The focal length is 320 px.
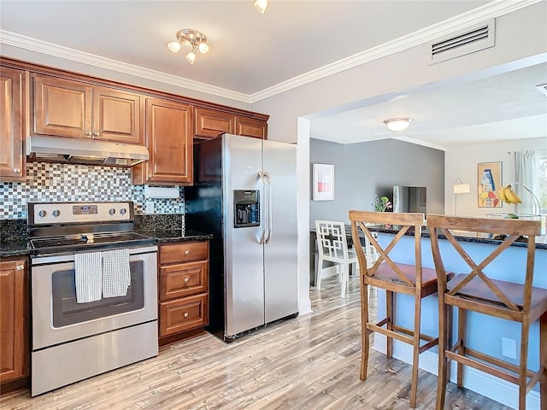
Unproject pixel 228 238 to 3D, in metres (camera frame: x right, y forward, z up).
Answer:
(-0.39, 2.81, -0.29)

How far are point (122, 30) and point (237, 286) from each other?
2.21 m

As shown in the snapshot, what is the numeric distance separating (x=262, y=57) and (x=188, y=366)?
259 cm

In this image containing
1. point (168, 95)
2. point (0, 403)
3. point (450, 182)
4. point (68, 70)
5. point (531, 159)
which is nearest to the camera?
point (0, 403)

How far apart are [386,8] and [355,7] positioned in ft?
0.67

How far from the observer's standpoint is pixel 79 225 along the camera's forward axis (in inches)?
109

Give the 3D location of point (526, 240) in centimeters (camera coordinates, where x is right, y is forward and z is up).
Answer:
(153, 196, -21)

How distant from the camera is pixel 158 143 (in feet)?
9.59

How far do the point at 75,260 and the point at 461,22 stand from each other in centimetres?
306

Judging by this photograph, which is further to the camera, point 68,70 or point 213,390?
point 68,70

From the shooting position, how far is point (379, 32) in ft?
7.89

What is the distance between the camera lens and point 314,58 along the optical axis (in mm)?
2850

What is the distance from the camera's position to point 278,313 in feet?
10.4

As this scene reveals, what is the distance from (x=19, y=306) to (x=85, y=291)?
14.7 inches

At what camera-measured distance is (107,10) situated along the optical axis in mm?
2137

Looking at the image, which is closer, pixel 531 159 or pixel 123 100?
pixel 123 100

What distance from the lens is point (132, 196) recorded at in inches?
122

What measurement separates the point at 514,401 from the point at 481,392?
0.18 meters

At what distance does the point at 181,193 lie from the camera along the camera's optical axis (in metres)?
3.41

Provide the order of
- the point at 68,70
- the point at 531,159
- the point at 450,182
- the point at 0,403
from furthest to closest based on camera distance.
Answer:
the point at 450,182, the point at 531,159, the point at 68,70, the point at 0,403

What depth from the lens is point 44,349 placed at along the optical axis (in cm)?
208

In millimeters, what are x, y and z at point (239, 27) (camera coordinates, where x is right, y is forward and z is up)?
(-244, 2342, 1282)

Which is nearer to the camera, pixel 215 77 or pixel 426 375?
pixel 426 375
